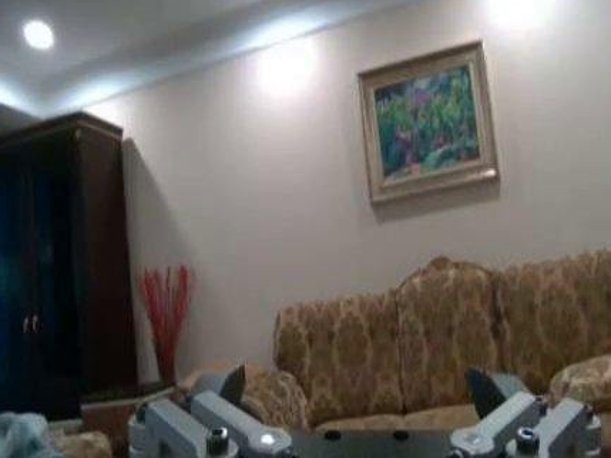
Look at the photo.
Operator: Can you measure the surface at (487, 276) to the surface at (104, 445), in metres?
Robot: Roughly 2.005 metres.
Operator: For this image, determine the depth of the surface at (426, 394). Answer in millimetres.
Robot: Roughly 2475 millimetres.
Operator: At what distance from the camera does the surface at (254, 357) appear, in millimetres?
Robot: Roughly 3126 millimetres.
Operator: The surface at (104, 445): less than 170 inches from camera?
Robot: Yes.
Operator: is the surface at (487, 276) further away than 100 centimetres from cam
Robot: Yes.
